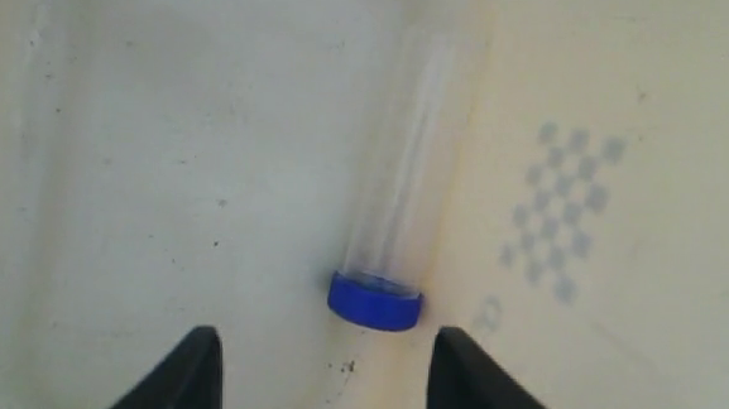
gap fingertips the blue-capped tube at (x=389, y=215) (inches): 5
